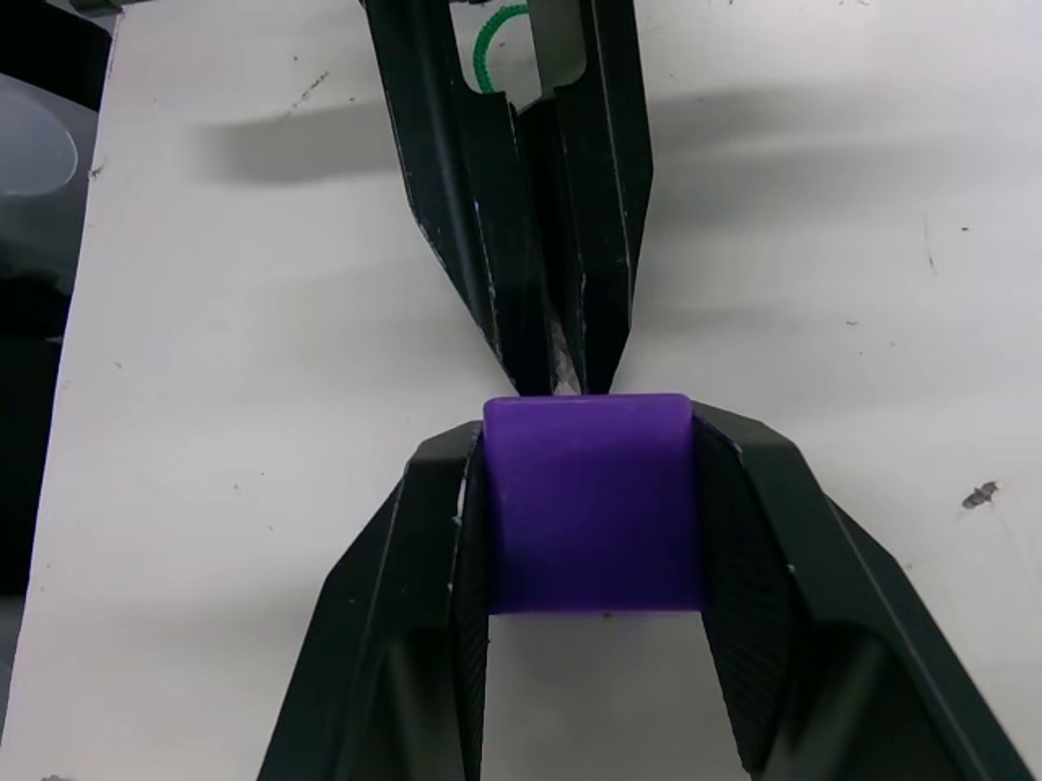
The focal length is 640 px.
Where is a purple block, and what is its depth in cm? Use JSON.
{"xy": [591, 472], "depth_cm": 8.2}
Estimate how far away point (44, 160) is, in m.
0.288
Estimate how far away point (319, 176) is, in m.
0.127
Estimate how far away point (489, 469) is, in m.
0.083
